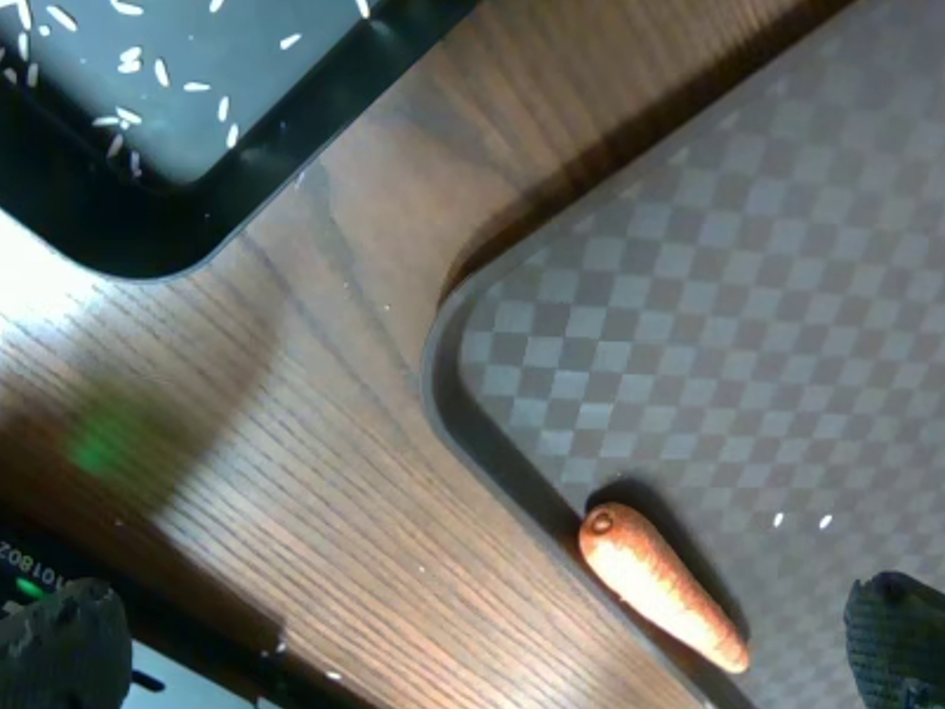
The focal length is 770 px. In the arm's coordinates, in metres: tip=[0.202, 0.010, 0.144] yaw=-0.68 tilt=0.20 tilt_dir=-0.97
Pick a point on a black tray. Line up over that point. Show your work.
Black tray: pixel (137, 227)
Going straight down, the gripper lands at: (380, 212)
Error right in the image ≈ -0.063 m
Error up in the image ≈ 0.005 m
Image right, in the arm's axes = (cos(yaw), sin(yaw)) = (cos(-0.68), sin(-0.68)) = (0.778, -0.629)
Image up, in the arm's axes = (-sin(yaw), cos(yaw)) = (0.629, 0.778)
Move = error right × image right + error up × image up = -0.063 × (0.778, -0.629) + 0.005 × (0.629, 0.778) = (-0.046, 0.044) m
Target = tip + move = (0.202, 0.010) + (-0.046, 0.044) = (0.156, 0.054) m
Distance to move = √((-0.046)² + 0.044²) = 0.064 m
Lined up to begin with (within 0.02 m)? 0.064 ≥ 0.02, so no
